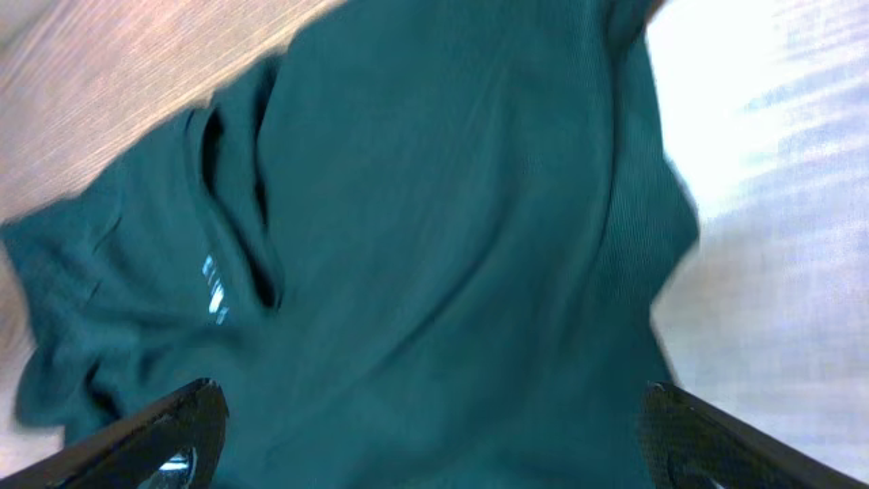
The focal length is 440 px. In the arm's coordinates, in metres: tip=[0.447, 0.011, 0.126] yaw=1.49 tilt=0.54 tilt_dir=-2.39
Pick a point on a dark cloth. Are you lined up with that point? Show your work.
Dark cloth: at (378, 243)
Going straight down, the gripper lands at: (542, 297)
Error right in the image ~ -0.093 m
Error up in the image ~ 0.023 m
Image right, in the arm's axes = (cos(yaw), sin(yaw)) = (cos(1.49), sin(1.49)) = (0.081, 0.997)
Image up, in the arm's axes = (-sin(yaw), cos(yaw)) = (-0.997, 0.081)
Move = error right * image right + error up * image up = -0.093 * (0.081, 0.997) + 0.023 * (-0.997, 0.081) = (-0.030, -0.091) m
Target = tip + move = (0.447, 0.011) + (-0.030, -0.091) = (0.417, -0.080) m
Length of the move = sqrt((-0.030)**2 + (-0.091)**2) = 0.096 m
Lined up (within 0.02 m)? 0.096 >= 0.02, so no
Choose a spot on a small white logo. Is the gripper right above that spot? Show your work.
Small white logo: at (219, 310)
Going straight down, the gripper lands at: (542, 297)
Error right in the image ~ -0.217 m
Error up in the image ~ -0.028 m
Image right, in the arm's axes = (cos(yaw), sin(yaw)) = (cos(1.49), sin(1.49)) = (0.081, 0.997)
Image up, in the arm's axes = (-sin(yaw), cos(yaw)) = (-0.997, 0.081)
Move = error right * image right + error up * image up = -0.217 * (0.081, 0.997) + (-0.028) * (-0.997, 0.081) = (0.010, -0.219) m
Target = tip + move = (0.447, 0.011) + (0.010, -0.219) = (0.457, -0.208) m
Length of the move = sqrt(0.010**2 + (-0.219)**2) = 0.219 m
Lined up (within 0.02 m)? 0.219 >= 0.02, so no
